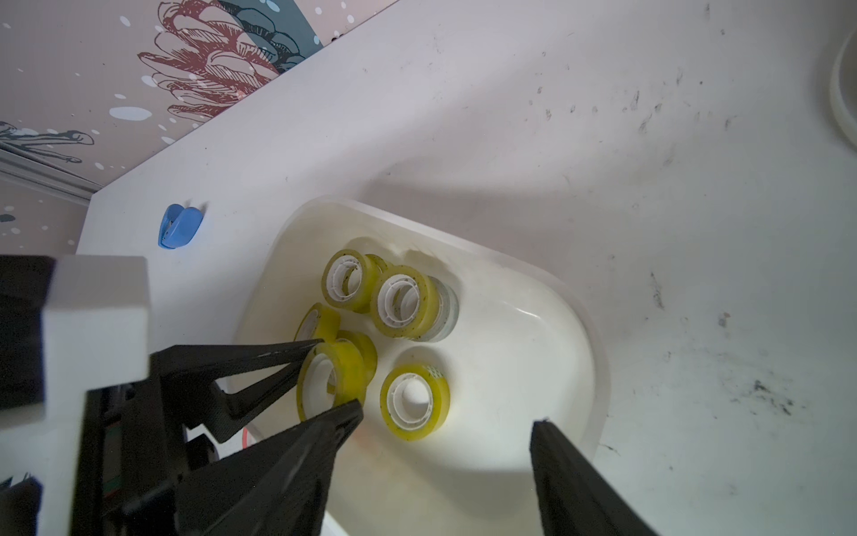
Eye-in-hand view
the tape roll at [415, 389] depth from viewpoint (inches): 9.2
the tape roll at [415, 389] aperture needed (inches): 2.0
